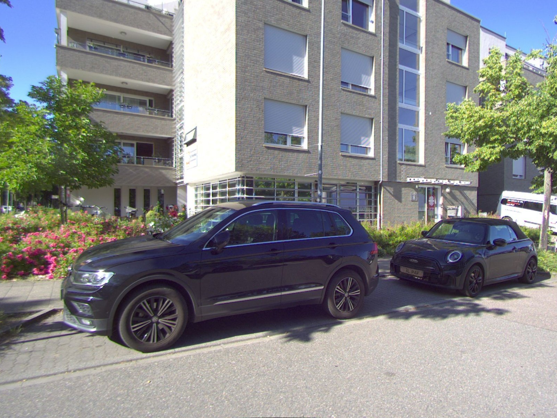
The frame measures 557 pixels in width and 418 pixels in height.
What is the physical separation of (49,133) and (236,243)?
28.3 ft

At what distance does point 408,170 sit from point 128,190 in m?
17.1

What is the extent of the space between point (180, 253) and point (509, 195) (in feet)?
82.4

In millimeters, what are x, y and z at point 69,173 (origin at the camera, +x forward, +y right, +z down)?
(9948, -5991, -981)

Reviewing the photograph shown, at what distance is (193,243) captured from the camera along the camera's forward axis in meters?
3.98

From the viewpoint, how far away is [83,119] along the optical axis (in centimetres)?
1010

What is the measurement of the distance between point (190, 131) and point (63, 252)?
11.3 metres

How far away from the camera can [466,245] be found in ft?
22.1

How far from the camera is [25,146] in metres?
9.10

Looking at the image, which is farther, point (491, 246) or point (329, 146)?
point (329, 146)

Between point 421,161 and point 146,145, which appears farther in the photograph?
point 146,145

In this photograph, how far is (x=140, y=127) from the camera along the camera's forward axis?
65.9 ft

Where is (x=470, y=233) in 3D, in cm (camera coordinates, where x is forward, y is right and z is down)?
(826, 468, 58)

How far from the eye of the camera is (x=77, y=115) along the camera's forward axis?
1088 cm

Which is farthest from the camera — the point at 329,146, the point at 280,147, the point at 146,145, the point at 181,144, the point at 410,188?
the point at 146,145

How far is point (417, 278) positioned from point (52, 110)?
34.7ft

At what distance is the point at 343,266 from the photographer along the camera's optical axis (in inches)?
198

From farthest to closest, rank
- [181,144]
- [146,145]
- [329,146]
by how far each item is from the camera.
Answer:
[146,145]
[181,144]
[329,146]

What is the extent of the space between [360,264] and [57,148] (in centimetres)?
894

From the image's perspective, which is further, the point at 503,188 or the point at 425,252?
the point at 503,188

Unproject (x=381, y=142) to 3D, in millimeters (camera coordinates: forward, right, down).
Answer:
(16858, 5076, -3167)

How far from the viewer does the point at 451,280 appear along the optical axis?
20.9 ft

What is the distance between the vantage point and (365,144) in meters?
16.5
